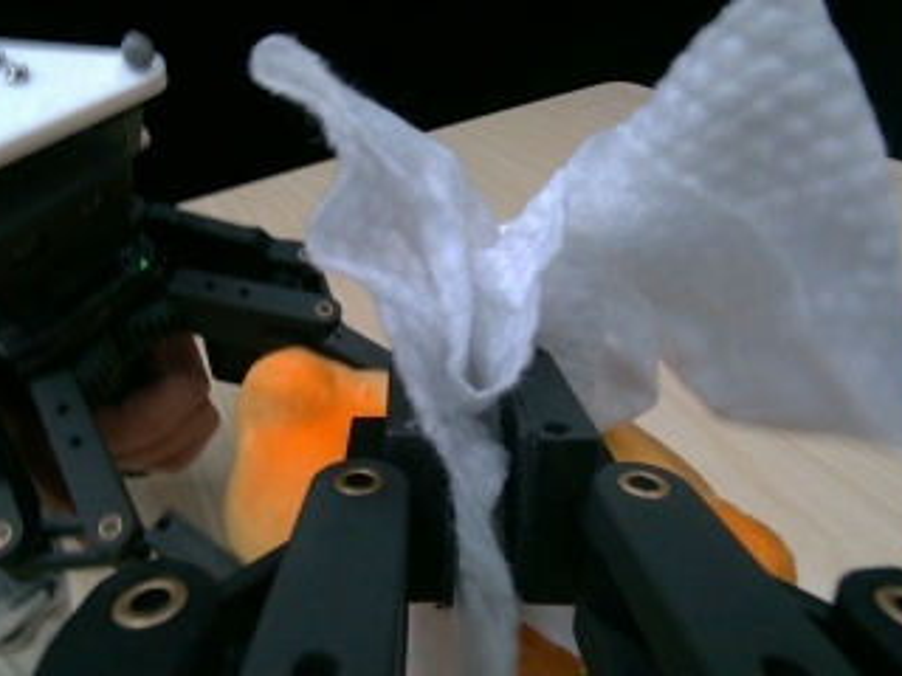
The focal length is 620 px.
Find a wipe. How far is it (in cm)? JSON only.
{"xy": [677, 254], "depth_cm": 9.3}
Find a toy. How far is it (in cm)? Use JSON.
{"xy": [300, 423], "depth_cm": 11.5}
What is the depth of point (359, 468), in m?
0.07
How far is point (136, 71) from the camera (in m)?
0.13
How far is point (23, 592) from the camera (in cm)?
34.3
